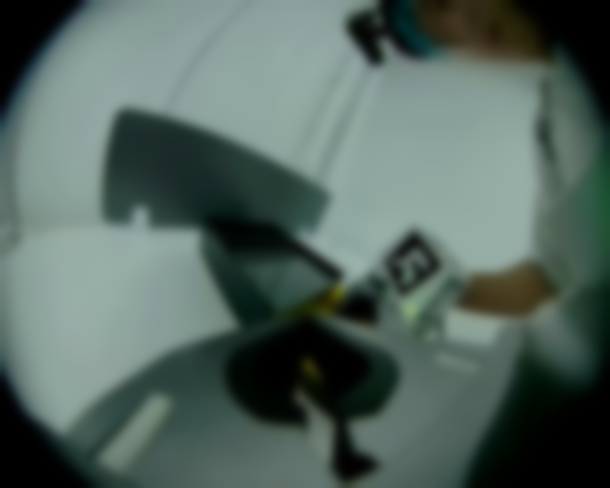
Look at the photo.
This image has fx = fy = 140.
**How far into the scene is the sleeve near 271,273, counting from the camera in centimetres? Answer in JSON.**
{"result_cm": 22.2}

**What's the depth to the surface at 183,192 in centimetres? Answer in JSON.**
{"result_cm": 26.4}

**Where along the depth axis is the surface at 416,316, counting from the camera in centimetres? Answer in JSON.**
{"result_cm": 10.1}

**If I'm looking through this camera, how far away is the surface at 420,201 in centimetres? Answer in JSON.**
{"result_cm": 64.4}

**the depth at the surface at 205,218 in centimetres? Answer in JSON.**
{"result_cm": 25.3}

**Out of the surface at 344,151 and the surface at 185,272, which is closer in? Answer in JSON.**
{"result": "surface at 185,272"}

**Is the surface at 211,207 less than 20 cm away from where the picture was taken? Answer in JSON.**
{"result": false}

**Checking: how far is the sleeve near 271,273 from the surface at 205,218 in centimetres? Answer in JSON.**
{"result_cm": 17.9}

